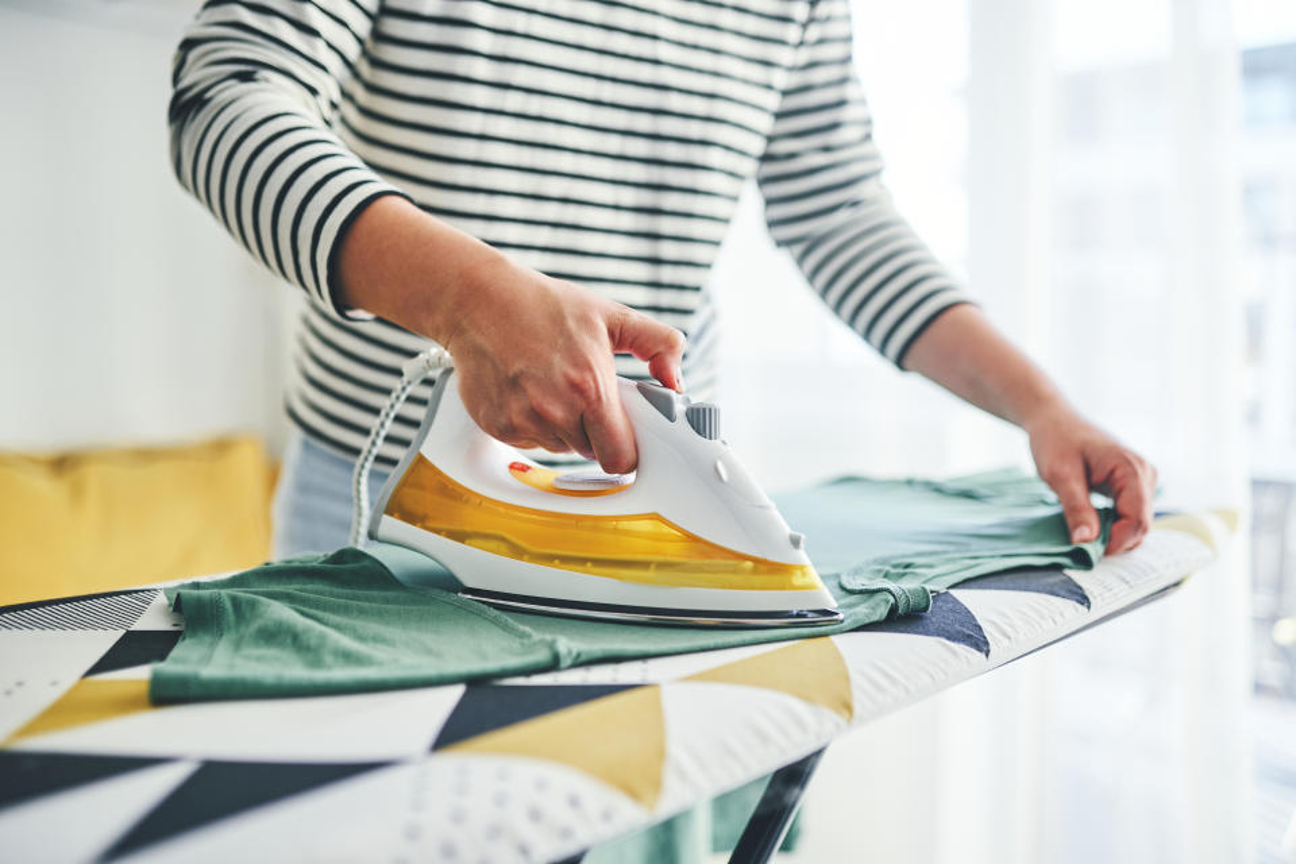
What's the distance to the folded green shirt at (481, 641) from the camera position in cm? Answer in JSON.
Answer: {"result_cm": 67}
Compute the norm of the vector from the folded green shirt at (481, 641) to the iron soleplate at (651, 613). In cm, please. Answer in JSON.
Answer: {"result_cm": 11}
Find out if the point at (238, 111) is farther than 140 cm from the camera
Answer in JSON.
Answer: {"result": false}
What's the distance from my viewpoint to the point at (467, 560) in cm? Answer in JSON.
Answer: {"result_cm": 78}
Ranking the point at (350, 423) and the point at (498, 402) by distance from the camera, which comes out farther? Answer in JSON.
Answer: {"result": "point at (350, 423)"}
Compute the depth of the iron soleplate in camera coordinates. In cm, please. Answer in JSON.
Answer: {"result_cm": 73}
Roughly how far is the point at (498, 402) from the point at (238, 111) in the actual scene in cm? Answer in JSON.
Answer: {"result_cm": 26}
